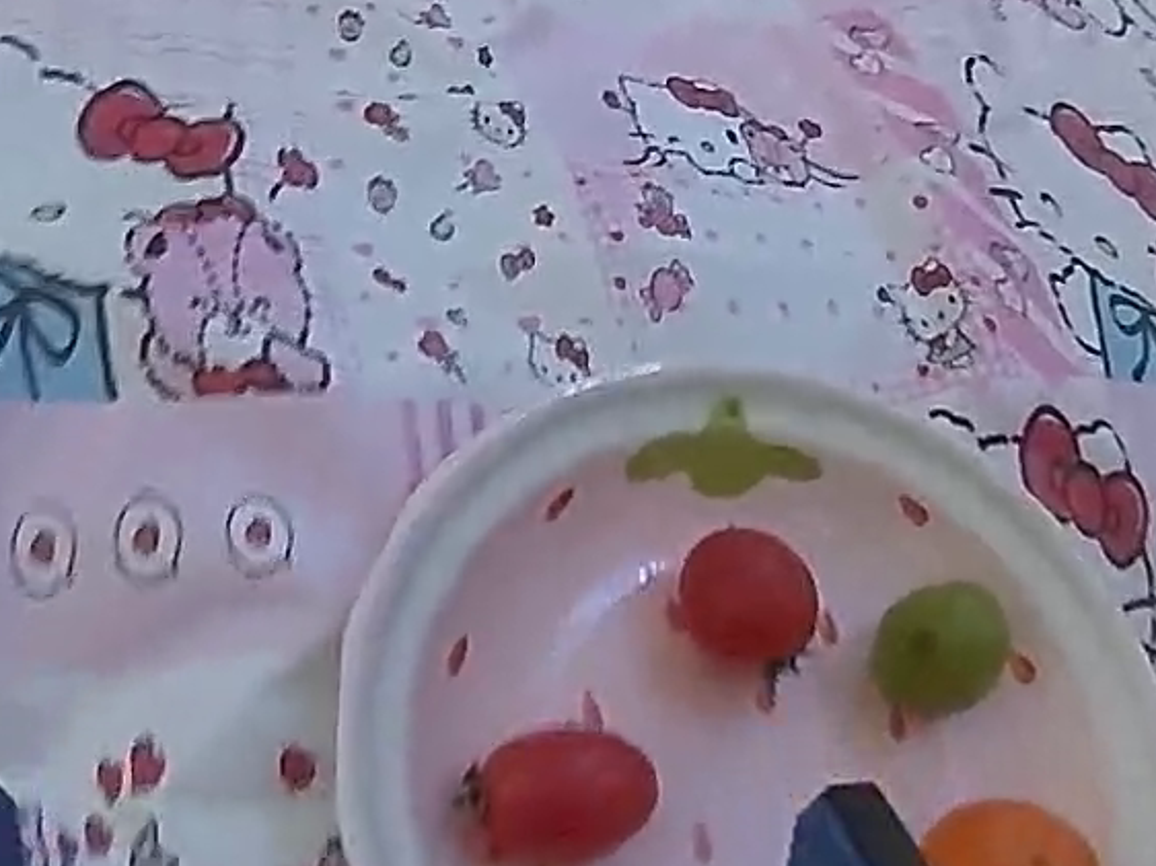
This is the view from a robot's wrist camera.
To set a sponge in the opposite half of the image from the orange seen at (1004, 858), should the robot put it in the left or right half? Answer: Left
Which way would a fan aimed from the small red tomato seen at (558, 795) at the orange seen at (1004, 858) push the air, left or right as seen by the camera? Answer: Right
